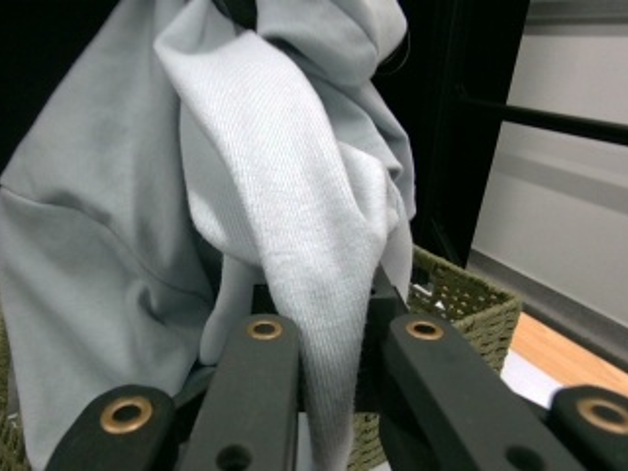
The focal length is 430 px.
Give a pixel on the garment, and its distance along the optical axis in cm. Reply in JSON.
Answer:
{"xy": [301, 246], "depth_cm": 7.9}

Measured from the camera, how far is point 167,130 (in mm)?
113

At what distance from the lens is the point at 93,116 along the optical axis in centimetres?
12.2

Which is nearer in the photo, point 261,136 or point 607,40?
point 261,136

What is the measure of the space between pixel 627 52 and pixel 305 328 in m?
1.51

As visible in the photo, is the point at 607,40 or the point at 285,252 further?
the point at 607,40

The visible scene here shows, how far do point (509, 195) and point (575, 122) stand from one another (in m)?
0.53

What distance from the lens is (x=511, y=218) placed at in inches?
62.57

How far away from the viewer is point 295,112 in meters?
0.09

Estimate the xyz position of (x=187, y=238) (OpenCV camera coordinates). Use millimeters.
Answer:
(-36, 1, 118)

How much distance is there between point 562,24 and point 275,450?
1.62m

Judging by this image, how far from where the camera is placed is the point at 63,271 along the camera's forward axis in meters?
0.12

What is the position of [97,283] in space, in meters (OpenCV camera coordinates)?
(-0.061, 0.014, 0.117)

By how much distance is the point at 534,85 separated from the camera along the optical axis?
1427 millimetres

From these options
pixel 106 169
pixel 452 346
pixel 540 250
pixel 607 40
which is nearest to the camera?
pixel 452 346

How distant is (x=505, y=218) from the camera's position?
1.61m

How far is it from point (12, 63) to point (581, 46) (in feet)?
4.86

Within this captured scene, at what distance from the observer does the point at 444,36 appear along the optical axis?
1.30 m
